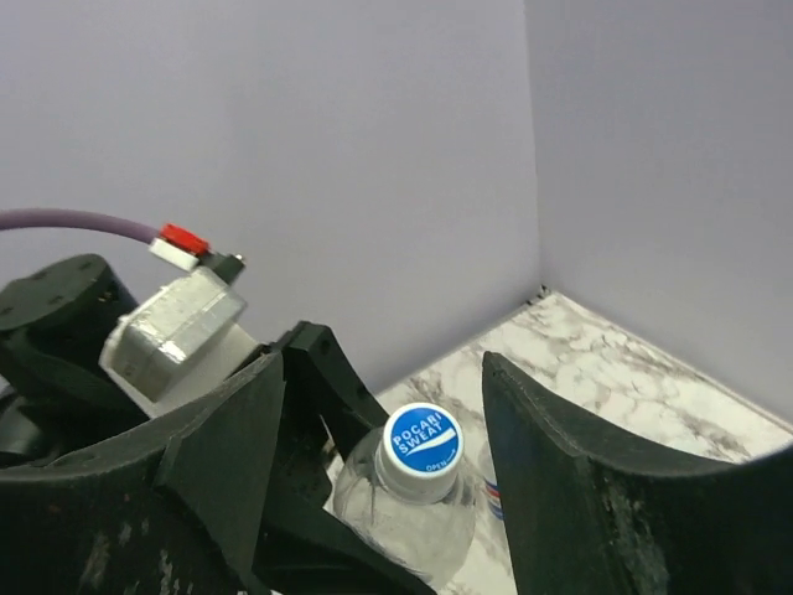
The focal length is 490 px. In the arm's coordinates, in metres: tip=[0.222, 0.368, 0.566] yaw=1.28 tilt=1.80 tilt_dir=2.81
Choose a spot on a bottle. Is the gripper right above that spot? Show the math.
Bottle: at (405, 486)
Spot straight below the gripper: (403, 442)
Offset right in the picture ≈ -0.002 m
Offset up in the picture ≈ -0.009 m
Picture right, in the arm's axes = (cos(yaw), sin(yaw)) = (cos(1.28), sin(1.28)) = (0.287, 0.958)
Picture up, in the arm's axes = (-sin(yaw), cos(yaw)) = (-0.958, 0.287)
Move = offset right × picture right + offset up × picture up = -0.002 × (0.287, 0.958) + (-0.009) × (-0.958, 0.287) = (0.008, -0.004) m
New position = tip + move = (0.222, 0.368) + (0.008, -0.004) = (0.230, 0.364) m
Distance to move = √(0.008² + (-0.004)²) = 0.009 m
Lined up (within 0.02 m)? 0.009 < 0.02, so yes
